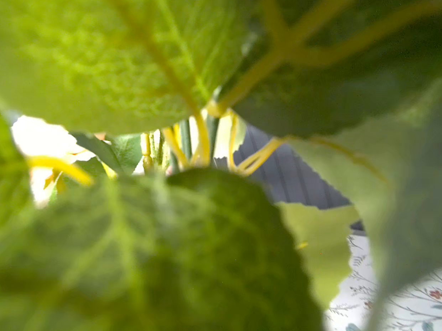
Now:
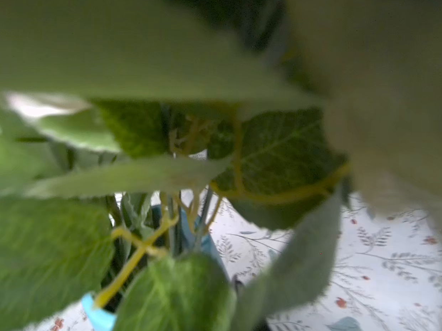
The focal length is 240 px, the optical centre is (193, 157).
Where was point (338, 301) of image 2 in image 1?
out of view
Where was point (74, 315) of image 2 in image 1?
out of view
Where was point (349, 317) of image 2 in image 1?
out of view
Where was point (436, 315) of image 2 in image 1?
out of view
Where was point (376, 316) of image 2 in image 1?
out of view
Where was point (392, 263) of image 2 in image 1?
out of view
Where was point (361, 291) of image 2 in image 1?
out of view
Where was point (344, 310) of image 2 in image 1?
out of view
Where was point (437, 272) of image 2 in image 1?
out of view
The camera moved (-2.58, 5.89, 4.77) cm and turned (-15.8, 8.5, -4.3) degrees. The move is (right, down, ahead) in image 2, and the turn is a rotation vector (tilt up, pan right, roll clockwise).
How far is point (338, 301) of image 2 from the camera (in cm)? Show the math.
In image 1: out of view, so can't triangulate
Depth ≈ 28.1 cm
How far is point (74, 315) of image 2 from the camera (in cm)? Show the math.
In image 1: out of view, so can't triangulate
Depth ≈ 35.1 cm
